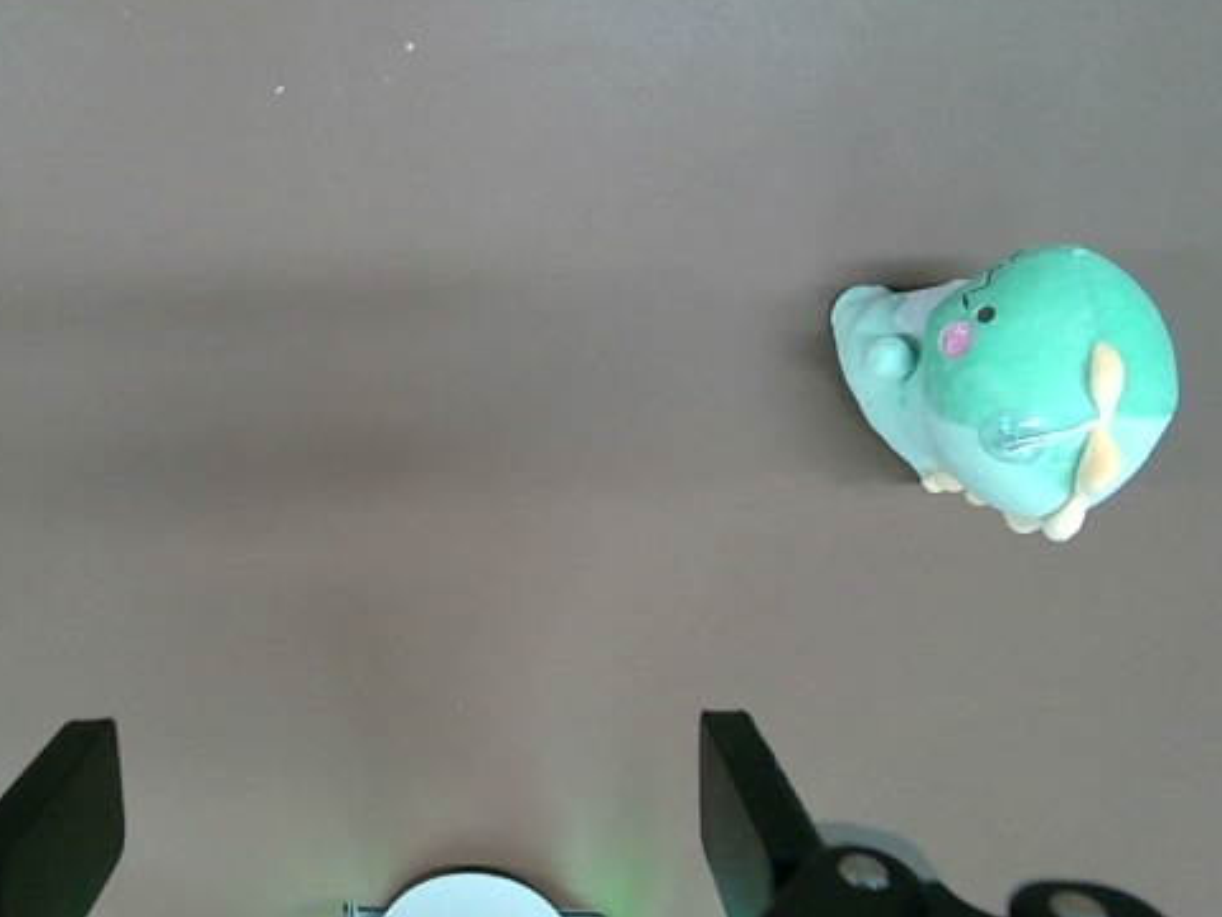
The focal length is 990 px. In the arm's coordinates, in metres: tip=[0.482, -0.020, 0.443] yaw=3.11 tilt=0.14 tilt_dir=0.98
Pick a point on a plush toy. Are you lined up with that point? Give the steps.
Plush toy: pixel (1020, 384)
Where the gripper would land: (507, 299)
Offset right in the image ≈ 0.228 m
Offset up in the image ≈ -0.011 m
Image right, in the arm's axes = (cos(yaw), sin(yaw)) = (cos(3.11), sin(3.11)) = (-1.000, 0.032)
Image up, in the arm's axes = (-sin(yaw), cos(yaw)) = (-0.032, -1.000)
Move = offset right · image right + offset up · image up = 0.228 · (-1.000, 0.032) + (-0.011) · (-0.032, -1.000) = (-0.228, 0.018) m
Target = tip + move = (0.482, -0.020) + (-0.228, 0.018) = (0.254, -0.002) m
Distance to move = √((-0.228)² + 0.018²) = 0.229 m
Lined up (within 0.02 m)? 0.229 ≥ 0.02, so no
